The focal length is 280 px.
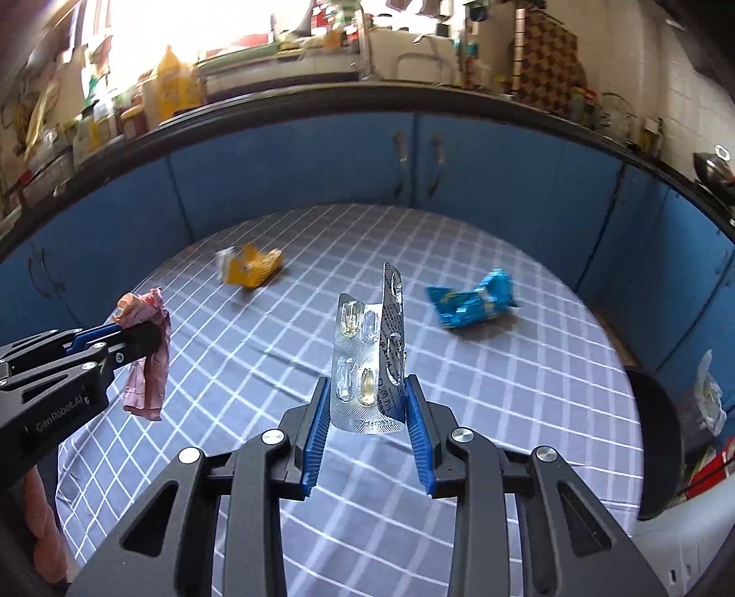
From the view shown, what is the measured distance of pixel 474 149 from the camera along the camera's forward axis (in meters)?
0.409

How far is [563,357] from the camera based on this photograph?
0.206m

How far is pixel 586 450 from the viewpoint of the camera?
144mm

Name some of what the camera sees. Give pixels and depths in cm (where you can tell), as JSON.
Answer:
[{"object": "yellow wrapper", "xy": [250, 268], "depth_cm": 27.4}, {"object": "blister pack", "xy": [369, 363]}]

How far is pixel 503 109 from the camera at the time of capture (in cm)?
36.4

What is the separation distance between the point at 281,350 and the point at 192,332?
10.0 cm

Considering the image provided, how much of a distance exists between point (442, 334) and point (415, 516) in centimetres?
14.5

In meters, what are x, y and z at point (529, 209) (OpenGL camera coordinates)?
(0.371, 0.233, -0.535)

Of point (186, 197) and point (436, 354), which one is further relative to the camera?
point (186, 197)

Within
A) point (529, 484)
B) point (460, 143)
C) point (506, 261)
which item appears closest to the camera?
point (529, 484)

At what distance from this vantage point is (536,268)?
293mm

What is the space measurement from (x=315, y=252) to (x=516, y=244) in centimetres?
51.3

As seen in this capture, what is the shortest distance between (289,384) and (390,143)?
0.369m

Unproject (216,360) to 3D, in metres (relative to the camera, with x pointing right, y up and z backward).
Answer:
(-0.127, -0.041, -0.213)

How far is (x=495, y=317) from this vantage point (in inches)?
9.50

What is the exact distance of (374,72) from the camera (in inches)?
22.96

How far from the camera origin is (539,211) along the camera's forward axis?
0.547m

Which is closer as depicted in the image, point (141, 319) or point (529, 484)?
point (529, 484)
